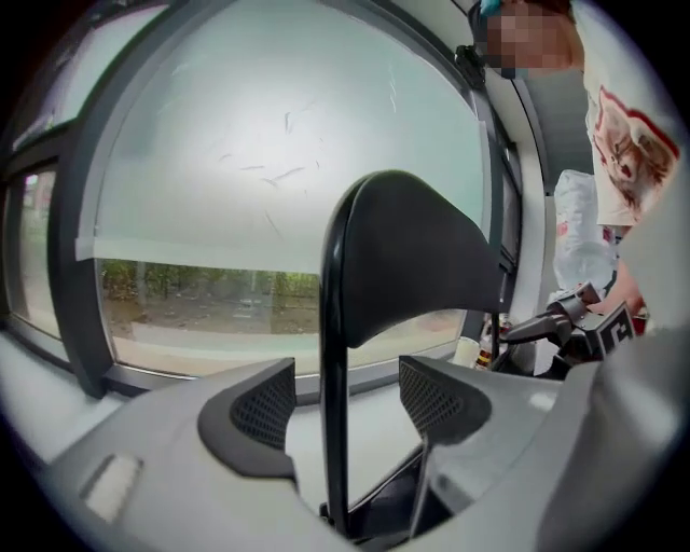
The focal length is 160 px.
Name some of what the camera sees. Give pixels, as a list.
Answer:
- black frame tube [335,356]

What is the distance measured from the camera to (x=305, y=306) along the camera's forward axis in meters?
0.419

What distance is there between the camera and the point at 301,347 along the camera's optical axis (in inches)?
16.92

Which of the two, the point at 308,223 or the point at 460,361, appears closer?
the point at 308,223

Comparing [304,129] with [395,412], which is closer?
[304,129]

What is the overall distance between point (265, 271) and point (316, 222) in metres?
0.163

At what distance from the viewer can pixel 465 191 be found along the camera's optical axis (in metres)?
0.637

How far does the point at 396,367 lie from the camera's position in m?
0.546

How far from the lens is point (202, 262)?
0.278m

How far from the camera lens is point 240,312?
0.344 meters

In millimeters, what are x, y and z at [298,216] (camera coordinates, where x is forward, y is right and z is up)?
(351, -111, 140)

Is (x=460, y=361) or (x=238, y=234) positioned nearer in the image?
(x=238, y=234)

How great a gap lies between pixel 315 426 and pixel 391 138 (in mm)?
848

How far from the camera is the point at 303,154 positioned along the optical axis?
12.74 inches

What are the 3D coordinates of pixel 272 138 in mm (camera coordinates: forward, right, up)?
(283, -168, 315)

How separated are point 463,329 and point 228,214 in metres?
1.203

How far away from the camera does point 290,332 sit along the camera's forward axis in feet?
1.348

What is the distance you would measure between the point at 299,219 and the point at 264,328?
281mm
